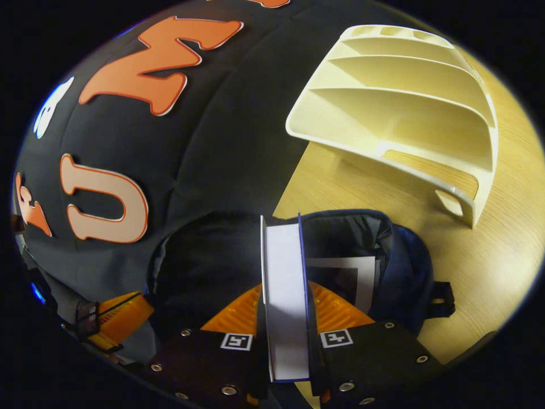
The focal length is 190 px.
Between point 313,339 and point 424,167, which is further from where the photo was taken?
point 424,167

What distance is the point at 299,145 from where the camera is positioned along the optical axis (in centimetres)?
48.1

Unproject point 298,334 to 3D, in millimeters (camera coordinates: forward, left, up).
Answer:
(92, -17, -99)

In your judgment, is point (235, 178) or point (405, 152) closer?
point (405, 152)

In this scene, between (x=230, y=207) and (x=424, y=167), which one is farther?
(x=230, y=207)

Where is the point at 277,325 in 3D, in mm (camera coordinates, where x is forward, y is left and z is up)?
(99, -3, -94)

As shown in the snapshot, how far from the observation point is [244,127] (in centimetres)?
38.9

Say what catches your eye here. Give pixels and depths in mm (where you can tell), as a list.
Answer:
- bookshelf (408, 108)
- blue-covered book (285, 272): 127 mm

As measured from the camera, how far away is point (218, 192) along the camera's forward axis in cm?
38.1

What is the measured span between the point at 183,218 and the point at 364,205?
1.215 ft

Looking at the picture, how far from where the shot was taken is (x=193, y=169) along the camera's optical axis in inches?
13.54

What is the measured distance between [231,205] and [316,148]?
278 mm

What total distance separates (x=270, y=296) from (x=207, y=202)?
30.1 centimetres

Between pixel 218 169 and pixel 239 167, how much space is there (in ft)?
0.162

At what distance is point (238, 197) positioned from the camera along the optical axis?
0.412 metres

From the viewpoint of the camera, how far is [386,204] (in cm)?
26.5

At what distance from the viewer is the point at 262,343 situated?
0.213ft

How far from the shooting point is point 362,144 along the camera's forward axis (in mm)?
286
